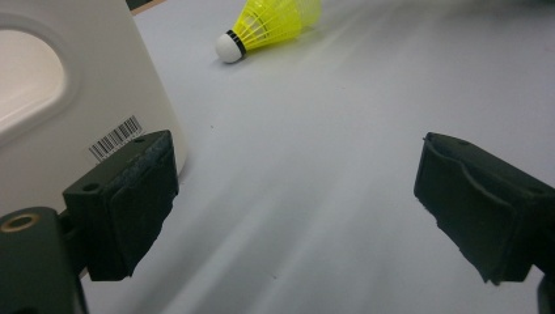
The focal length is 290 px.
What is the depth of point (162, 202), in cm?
8.8
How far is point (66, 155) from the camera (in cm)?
11.3
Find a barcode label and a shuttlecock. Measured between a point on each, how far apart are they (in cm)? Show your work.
Barcode label: at (127, 131), depth: about 13.3 cm
Shuttlecock: at (272, 20), depth: about 27.0 cm
Offset in the image plane: about 13.6 cm
Depth offset = 27.0 - 13.3 = 13.7 cm
Distance = sqrt(offset in the image plane^2 + depth offset^2) = sqrt(13.6^2 + 13.7^2) = 19.3 cm
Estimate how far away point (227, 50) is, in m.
0.268
